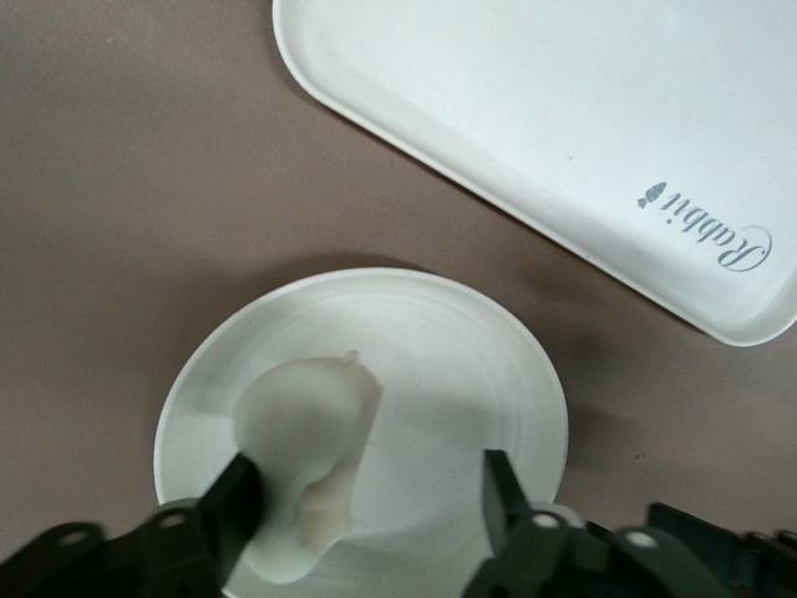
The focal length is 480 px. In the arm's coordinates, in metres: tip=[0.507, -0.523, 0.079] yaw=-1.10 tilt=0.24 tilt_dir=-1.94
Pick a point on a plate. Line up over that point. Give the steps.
Plate: pixel (471, 385)
Going straight down, the gripper lands at: (362, 429)
Offset right in the image ~ 0.058 m
Offset up in the image ~ 0.000 m
Image right, in the arm's axes = (cos(yaw), sin(yaw)) = (cos(-1.10), sin(-1.10)) = (0.454, -0.891)
Image up, in the arm's axes = (-sin(yaw), cos(yaw)) = (0.891, 0.454)
Move = offset right * image right + offset up * image up = 0.058 * (0.454, -0.891) + 0.000 * (0.891, 0.454) = (0.026, -0.052) m
New position = tip + move = (0.507, -0.523) + (0.026, -0.052) = (0.533, -0.575) m
Distance to move = sqrt(0.026**2 + (-0.052)**2) = 0.058 m
Lined up before moving (within 0.02 m)? 0.058 >= 0.02, so no
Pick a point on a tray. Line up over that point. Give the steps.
Tray: pixel (627, 125)
Going straight down, the gripper lands at: (362, 429)
Offset right in the image ~ 0.130 m
Offset up in the image ~ 0.123 m
Image right, in the arm's axes = (cos(yaw), sin(yaw)) = (cos(-1.10), sin(-1.10)) = (0.454, -0.891)
Image up, in the arm's axes = (-sin(yaw), cos(yaw)) = (0.891, 0.454)
Move = offset right * image right + offset up * image up = 0.130 * (0.454, -0.891) + 0.123 * (0.891, 0.454) = (0.169, -0.060) m
New position = tip + move = (0.507, -0.523) + (0.169, -0.060) = (0.676, -0.583) m
Distance to move = sqrt(0.169**2 + (-0.060)**2) = 0.179 m
Lined up before moving (within 0.02 m)? 0.179 >= 0.02, so no
